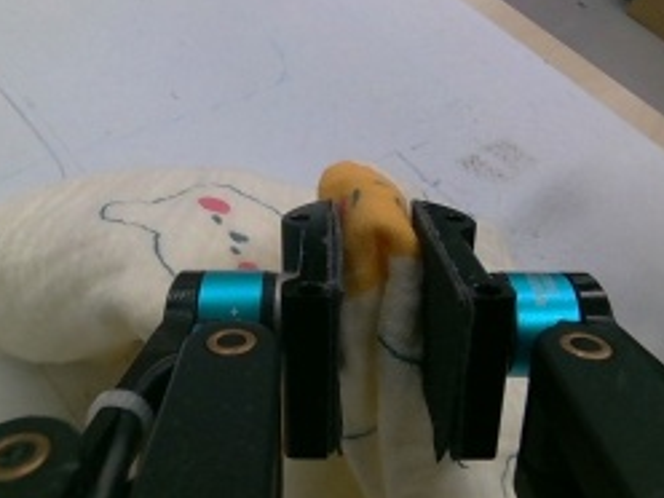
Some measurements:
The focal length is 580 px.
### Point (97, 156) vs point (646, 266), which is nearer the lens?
Looks like point (97, 156).

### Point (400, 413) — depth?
Depth: 9.8 centimeters.

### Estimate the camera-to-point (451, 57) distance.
Maybe 35.6 centimeters.

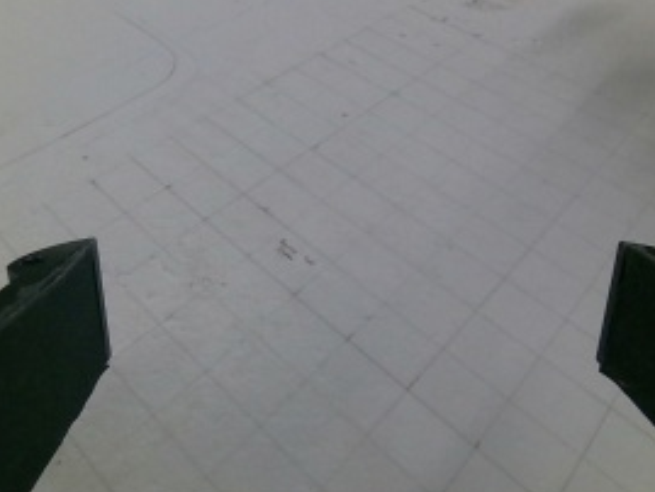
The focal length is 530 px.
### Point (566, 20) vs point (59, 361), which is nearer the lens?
Looks like point (59, 361).

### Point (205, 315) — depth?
Depth: 17.3 centimeters.

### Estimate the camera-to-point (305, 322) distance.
Maybe 17.5 centimeters.

